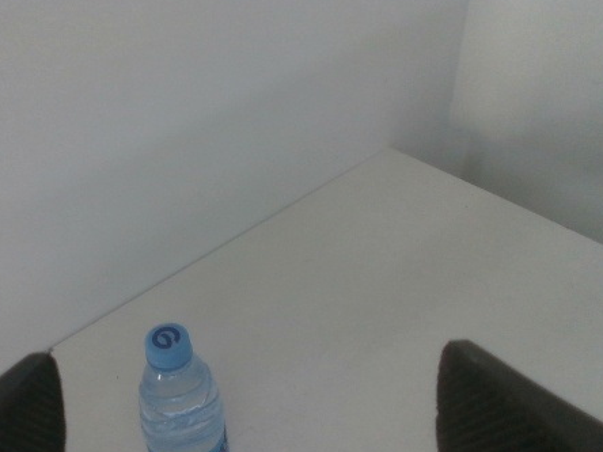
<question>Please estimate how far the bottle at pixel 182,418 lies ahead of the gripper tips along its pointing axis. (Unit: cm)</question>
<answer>Around 25.7 cm forward.</answer>
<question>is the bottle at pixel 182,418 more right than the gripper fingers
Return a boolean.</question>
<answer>false</answer>
